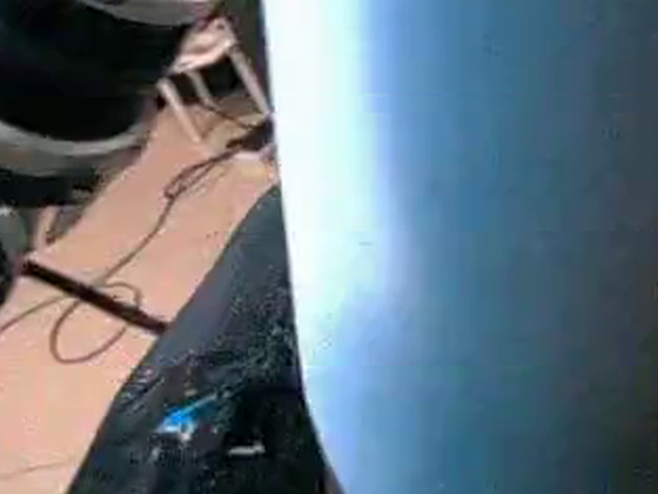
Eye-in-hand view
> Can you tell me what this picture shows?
A large, smooth bluish surface fills the right side, with a shiny dark wrinkled object, a loose cable on a tan floor and some light-coloured legs on the left.
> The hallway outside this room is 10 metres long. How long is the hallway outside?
10 metres
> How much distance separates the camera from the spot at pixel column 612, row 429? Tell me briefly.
About 6.0 cm.
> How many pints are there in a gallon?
8 pints
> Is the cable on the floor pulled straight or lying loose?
It is lying loose, with a loop in it.
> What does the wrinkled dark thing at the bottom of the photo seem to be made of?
Shiny black plastic, perhaps
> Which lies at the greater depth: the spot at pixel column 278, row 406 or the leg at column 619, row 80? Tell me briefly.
the spot at pixel column 278, row 406
